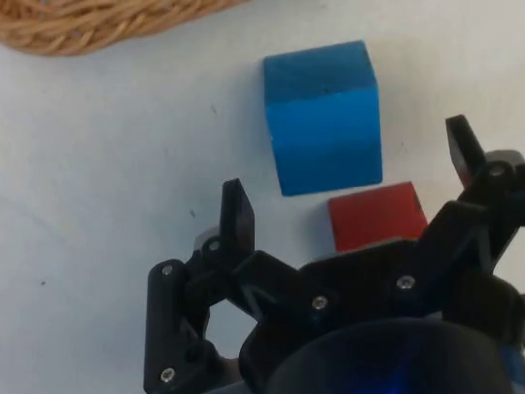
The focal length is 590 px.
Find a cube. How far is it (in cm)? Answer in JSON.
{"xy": [373, 216], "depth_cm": 32.4}
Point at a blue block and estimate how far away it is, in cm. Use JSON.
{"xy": [322, 96], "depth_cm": 24.7}
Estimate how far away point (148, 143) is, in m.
0.316
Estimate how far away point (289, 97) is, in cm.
25.2
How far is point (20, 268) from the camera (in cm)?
37.1
